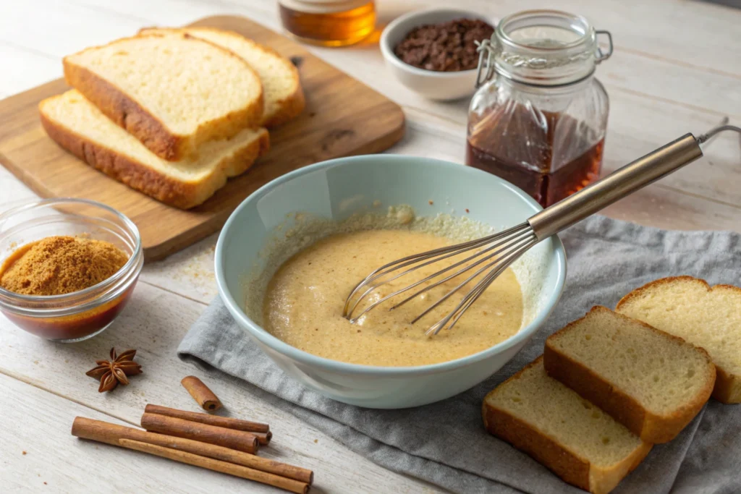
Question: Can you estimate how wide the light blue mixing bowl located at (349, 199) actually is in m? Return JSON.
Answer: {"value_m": 0.206}

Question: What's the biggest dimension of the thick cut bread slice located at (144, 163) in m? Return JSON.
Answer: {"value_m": 0.143}

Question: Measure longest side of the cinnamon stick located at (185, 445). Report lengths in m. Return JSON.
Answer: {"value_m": 0.132}

